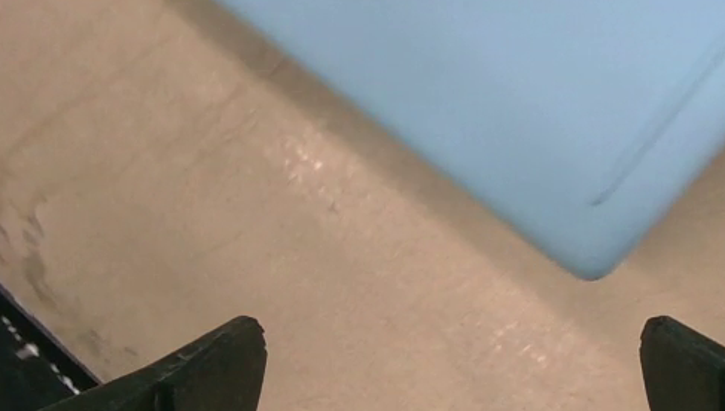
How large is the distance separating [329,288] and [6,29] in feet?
0.543

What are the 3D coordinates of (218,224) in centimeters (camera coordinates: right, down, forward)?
(-5.6, 0.8, 26.7)

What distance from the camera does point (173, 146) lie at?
26.8cm

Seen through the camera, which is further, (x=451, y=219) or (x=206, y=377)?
(x=451, y=219)

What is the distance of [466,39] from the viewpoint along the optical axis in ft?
0.455

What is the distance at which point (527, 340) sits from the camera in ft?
0.756

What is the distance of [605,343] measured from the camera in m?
0.220

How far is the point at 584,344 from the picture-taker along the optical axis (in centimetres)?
22.3

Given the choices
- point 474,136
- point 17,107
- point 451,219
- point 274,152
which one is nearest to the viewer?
point 474,136

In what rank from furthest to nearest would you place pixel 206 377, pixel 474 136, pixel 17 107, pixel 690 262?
1. pixel 17 107
2. pixel 690 262
3. pixel 474 136
4. pixel 206 377

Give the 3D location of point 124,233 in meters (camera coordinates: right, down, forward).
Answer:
(-0.097, 0.012, 0.284)

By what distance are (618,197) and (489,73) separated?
0.038 m

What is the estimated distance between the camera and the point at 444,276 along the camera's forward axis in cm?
23.8

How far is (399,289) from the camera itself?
24.5cm

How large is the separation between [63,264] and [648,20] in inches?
10.24

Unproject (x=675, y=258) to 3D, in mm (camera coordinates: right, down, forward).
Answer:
(106, 18, 207)

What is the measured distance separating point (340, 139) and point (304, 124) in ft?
0.048

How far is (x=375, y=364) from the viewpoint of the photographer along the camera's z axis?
10.00 inches

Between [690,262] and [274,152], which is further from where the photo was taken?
[274,152]

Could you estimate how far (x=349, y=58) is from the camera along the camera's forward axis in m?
0.148

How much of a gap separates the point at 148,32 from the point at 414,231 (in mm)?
126

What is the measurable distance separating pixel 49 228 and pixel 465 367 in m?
0.187
